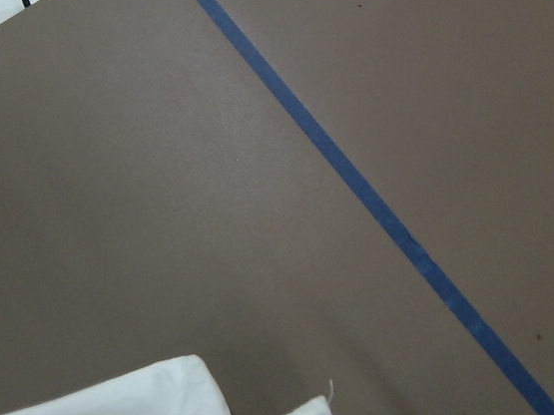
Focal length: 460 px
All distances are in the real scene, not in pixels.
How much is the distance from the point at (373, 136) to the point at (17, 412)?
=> 23.8 cm.
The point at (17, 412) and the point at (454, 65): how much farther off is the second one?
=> 5.2 cm.
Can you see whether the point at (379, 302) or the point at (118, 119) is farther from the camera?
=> The point at (118, 119).
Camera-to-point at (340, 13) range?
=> 29.4 cm.
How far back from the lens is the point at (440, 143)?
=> 26.5 cm.
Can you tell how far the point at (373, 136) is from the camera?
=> 26.8 cm.
